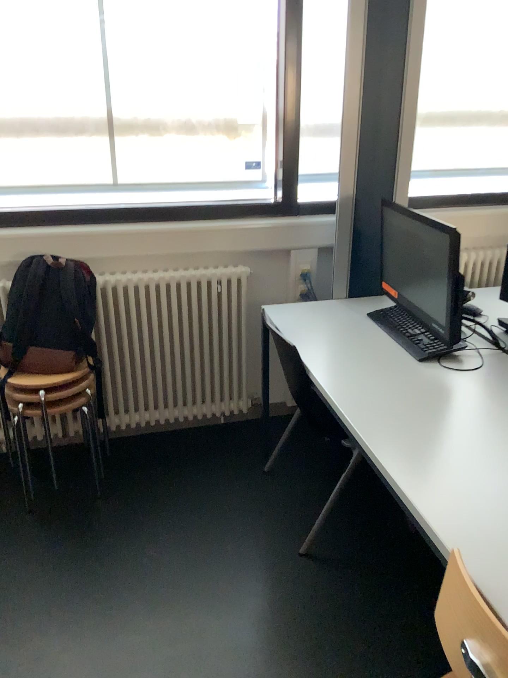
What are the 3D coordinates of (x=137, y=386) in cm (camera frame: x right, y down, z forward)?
(-54, 26, 267)

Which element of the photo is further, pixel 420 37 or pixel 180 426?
pixel 180 426

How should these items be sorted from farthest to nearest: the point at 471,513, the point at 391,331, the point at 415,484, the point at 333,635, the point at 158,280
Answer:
the point at 158,280, the point at 391,331, the point at 333,635, the point at 415,484, the point at 471,513

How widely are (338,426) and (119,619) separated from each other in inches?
37.5

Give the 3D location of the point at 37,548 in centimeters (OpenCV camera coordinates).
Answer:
(-80, 81, 210)

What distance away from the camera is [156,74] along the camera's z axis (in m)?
2.45

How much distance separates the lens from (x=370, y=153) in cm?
232

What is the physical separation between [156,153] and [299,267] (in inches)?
33.0

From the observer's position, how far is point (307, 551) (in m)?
2.08

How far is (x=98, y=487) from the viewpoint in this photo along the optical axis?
2410mm

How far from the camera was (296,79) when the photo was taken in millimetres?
2768

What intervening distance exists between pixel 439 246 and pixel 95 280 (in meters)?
1.42

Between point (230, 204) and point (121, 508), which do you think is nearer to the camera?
point (121, 508)

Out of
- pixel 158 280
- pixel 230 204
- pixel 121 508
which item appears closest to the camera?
pixel 121 508

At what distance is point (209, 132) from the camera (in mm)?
2594

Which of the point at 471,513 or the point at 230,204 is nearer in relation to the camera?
the point at 471,513

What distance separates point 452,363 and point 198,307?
1182 mm

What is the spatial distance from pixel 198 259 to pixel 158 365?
1.74ft

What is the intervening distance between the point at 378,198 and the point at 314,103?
2.52ft

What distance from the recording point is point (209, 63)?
98.8 inches

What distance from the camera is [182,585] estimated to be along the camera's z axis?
76.1 inches

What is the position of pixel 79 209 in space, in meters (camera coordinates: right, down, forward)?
(-0.77, -0.54, 2.49)

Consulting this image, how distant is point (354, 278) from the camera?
2.47 meters
